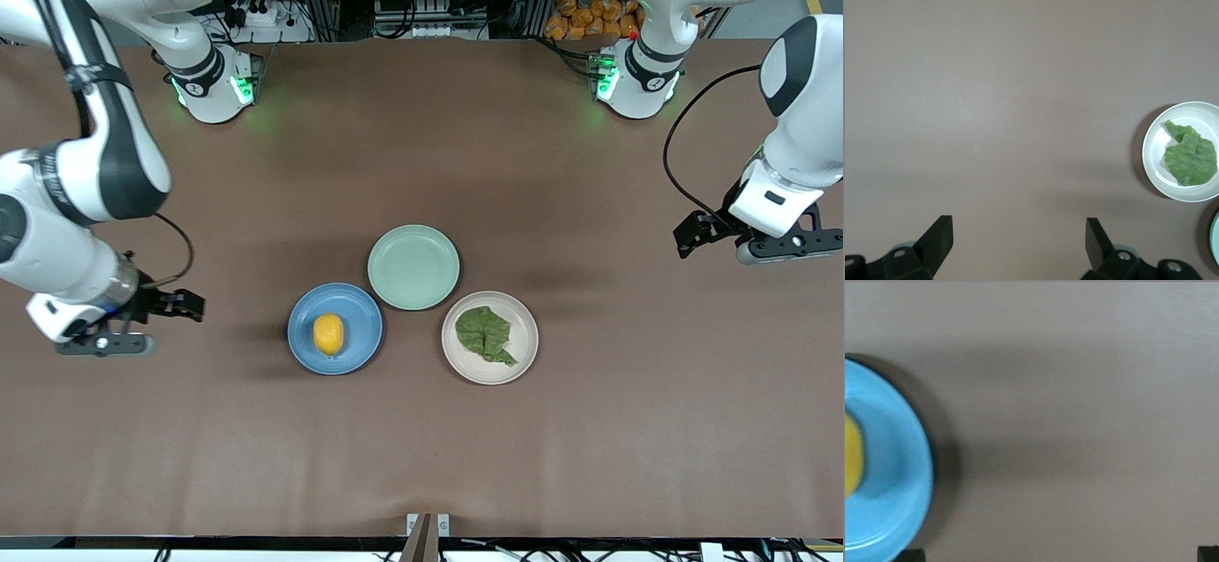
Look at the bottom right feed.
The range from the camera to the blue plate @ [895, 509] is 42.3 centimetres.
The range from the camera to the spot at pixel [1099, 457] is 39.7 centimetres.
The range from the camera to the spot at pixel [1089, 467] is 40.0 centimetres.
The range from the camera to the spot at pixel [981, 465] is 41.5 centimetres.
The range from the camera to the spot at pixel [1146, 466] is 39.2 centimetres.
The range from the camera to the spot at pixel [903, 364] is 40.7 centimetres.
